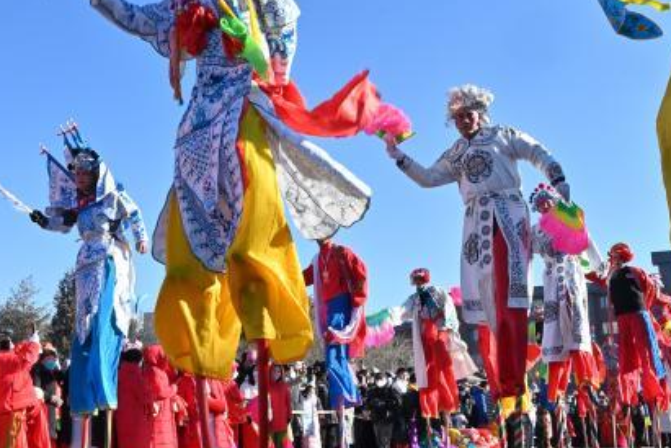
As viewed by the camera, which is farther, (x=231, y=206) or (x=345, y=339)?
(x=345, y=339)

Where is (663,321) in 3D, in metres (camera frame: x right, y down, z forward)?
(4.63, 1.38, 13.93)

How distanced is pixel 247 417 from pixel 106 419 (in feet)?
21.4

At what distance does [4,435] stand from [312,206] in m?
7.98

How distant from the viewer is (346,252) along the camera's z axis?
1176cm

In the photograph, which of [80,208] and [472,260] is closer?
[472,260]

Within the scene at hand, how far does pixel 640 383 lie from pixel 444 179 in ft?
22.1

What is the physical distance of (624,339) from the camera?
11.6m

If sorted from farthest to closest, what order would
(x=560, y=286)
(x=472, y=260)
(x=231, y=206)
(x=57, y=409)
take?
(x=57, y=409) > (x=560, y=286) > (x=472, y=260) > (x=231, y=206)

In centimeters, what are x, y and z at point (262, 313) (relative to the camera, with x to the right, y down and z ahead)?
(-31, 37, 381)

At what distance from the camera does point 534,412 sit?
22706 mm

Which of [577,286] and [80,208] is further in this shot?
[577,286]

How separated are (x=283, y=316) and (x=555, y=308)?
7.21m

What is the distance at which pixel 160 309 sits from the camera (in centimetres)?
390

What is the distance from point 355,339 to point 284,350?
8.84 metres

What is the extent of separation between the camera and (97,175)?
8656mm

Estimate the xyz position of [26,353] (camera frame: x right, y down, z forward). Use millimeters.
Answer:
(-3715, 1568, 10833)

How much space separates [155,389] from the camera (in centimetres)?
1180

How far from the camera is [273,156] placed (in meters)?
4.18

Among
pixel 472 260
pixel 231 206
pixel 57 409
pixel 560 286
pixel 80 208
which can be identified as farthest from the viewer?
pixel 57 409

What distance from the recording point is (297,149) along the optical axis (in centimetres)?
419

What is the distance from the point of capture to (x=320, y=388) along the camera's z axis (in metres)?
20.1

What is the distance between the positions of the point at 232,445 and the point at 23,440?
13.8 feet
